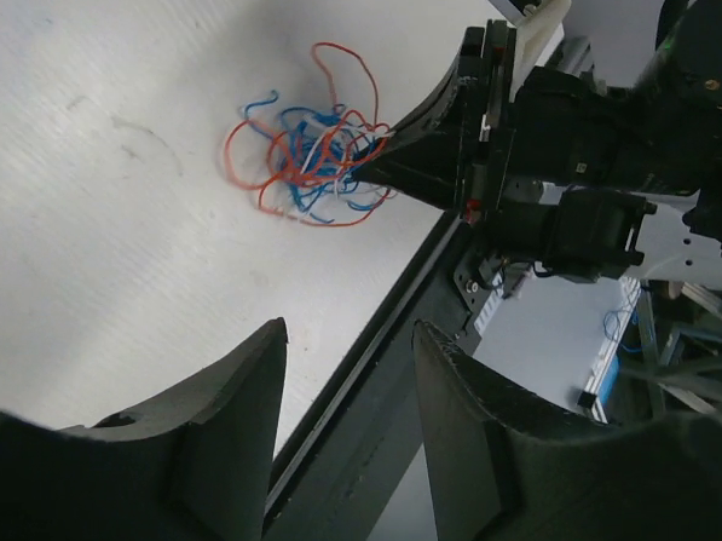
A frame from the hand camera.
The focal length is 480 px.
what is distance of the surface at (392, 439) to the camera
About 46.8 centimeters.

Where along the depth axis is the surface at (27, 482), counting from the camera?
About 3.8 centimeters.

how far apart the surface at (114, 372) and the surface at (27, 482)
About 26.6 centimeters.

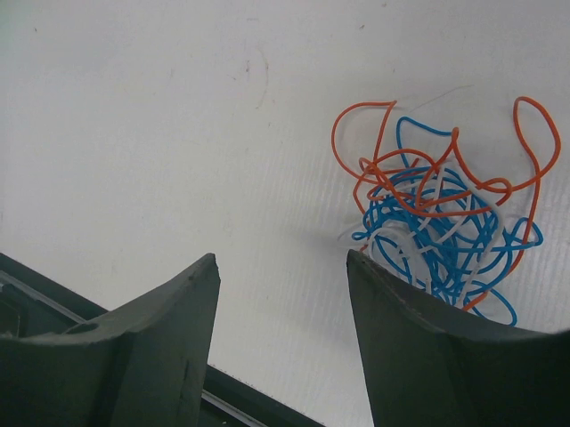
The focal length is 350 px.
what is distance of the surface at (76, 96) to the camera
About 35.4 centimeters.

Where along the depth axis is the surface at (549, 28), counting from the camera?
About 17.0 centimeters.

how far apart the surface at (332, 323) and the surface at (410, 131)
About 12.9 centimeters.

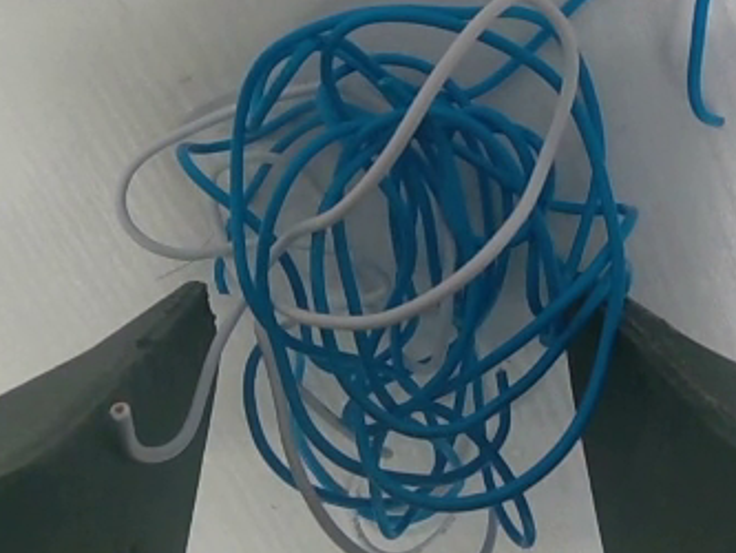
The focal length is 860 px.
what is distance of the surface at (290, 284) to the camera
About 15.1 centimeters.

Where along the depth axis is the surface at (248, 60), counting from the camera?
About 14.8 centimeters.

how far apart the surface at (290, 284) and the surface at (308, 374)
About 2.1 centimeters.

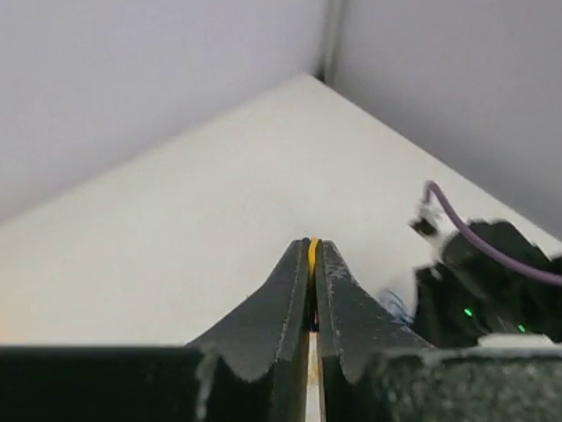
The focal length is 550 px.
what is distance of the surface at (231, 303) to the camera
About 71.7 centimeters.

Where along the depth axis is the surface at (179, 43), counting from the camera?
About 81.0 centimeters.

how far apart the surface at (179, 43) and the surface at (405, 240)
About 44.5 centimeters.

